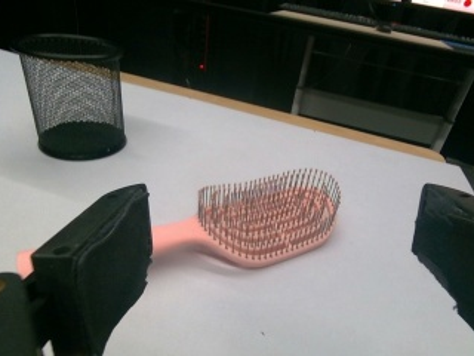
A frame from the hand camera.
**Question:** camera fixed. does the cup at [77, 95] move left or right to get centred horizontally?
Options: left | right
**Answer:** right

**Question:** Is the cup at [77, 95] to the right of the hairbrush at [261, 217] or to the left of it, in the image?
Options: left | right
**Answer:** left

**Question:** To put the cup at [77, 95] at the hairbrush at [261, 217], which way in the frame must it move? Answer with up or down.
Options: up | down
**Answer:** down

